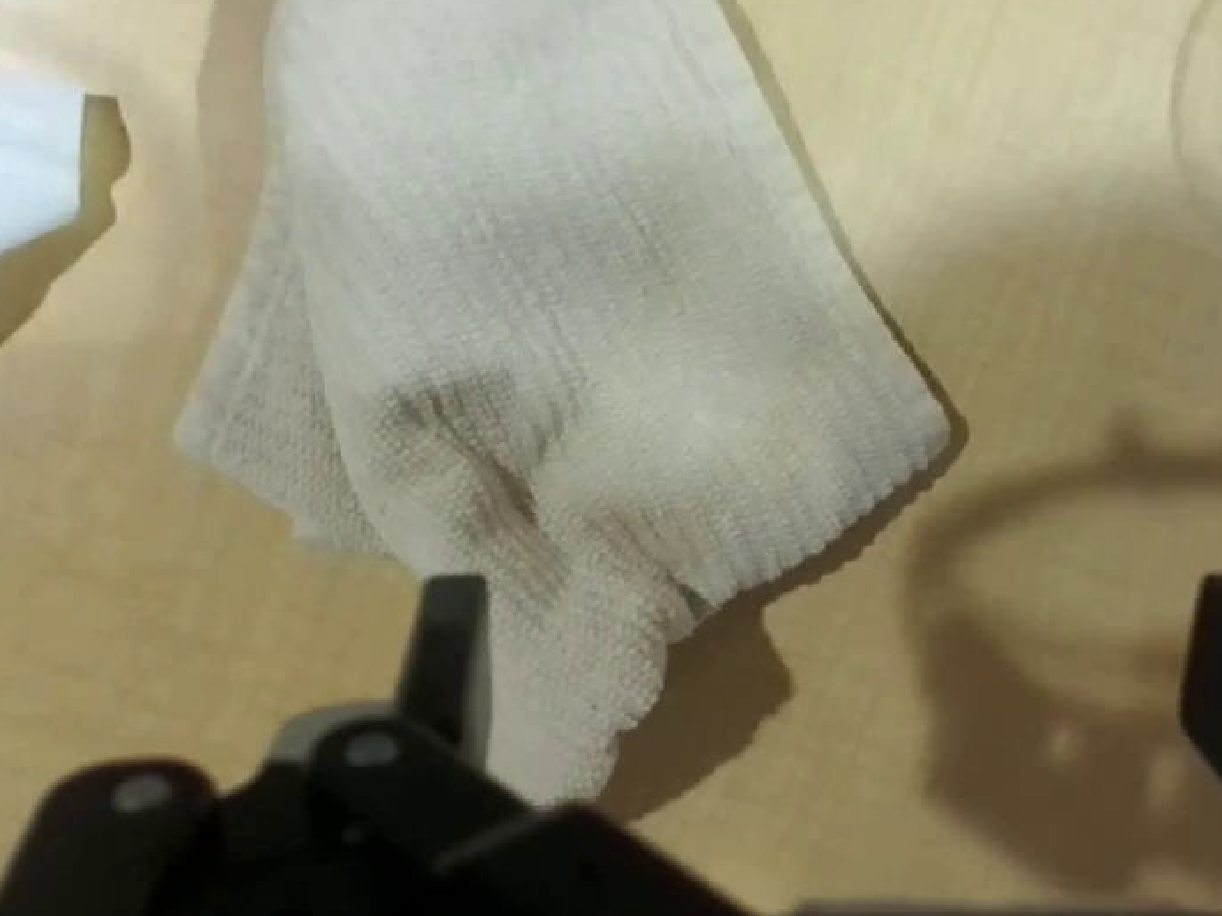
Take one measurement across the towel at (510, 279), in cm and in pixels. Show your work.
Real size ≈ 17.4 cm
Edges: (271, 29), (789, 571)
Size in pixels = √((789 − 271)² + (571 − 29)²) = 750 px
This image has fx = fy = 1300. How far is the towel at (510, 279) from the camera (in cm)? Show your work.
Depth = focal length × real size / size in pixels = 1300 × 17.4 / 750 = 30.2 cm
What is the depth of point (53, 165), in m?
0.310
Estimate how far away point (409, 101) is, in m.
0.285
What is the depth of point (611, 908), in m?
0.088
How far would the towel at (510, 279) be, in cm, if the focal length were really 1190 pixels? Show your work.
Depth = focal length × real size / size in pixels = 1190 × 17.4 / 750 = 27.6 cm
